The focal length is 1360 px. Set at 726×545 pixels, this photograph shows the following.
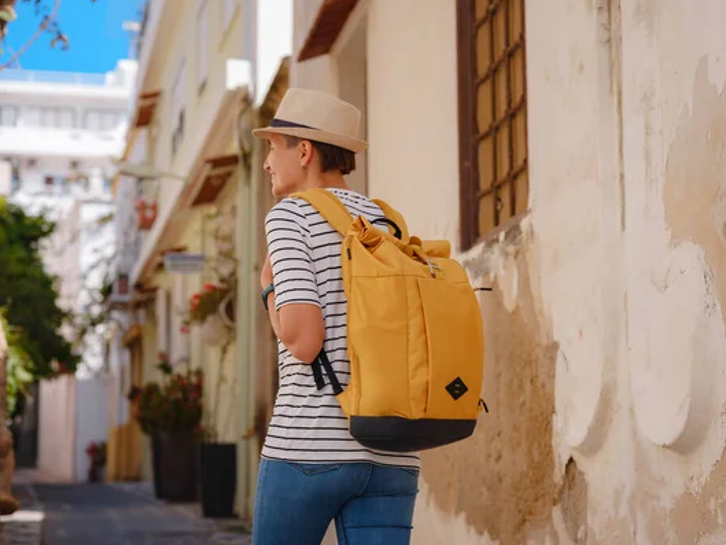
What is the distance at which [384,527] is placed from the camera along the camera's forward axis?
3144mm

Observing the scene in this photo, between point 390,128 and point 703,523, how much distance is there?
4602 millimetres

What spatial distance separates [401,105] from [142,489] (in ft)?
50.8

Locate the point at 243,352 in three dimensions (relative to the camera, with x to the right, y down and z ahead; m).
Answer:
(-1.27, 0.85, 14.52)

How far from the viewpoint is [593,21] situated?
4.51 metres

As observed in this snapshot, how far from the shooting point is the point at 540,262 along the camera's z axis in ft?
16.9

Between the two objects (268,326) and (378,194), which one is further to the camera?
(268,326)

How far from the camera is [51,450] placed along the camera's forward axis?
46.6m

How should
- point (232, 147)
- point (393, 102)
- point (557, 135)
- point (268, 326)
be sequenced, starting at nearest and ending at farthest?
point (557, 135)
point (393, 102)
point (268, 326)
point (232, 147)

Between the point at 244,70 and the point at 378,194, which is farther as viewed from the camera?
the point at 244,70

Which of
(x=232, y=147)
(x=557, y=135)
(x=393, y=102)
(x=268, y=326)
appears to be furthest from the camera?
(x=232, y=147)

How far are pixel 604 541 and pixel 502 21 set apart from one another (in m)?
2.68

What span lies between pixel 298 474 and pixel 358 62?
22.8ft

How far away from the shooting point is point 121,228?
36.3 meters

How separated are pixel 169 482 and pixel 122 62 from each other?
5408 cm

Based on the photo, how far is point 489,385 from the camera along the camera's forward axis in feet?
19.1

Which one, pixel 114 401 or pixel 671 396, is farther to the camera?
pixel 114 401

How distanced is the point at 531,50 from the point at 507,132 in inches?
29.9

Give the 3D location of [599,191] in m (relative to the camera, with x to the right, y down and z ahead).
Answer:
(0.76, -0.26, 4.37)

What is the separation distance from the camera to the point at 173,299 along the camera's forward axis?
76.8ft

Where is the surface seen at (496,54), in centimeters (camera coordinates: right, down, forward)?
(61, -100, 622)

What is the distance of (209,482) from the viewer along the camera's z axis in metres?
13.7

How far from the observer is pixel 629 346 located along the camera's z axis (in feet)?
13.4
